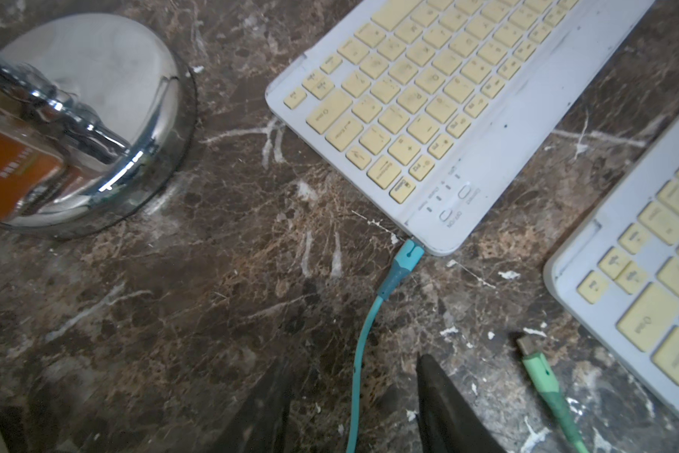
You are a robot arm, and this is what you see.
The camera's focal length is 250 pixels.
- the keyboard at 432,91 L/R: Right.
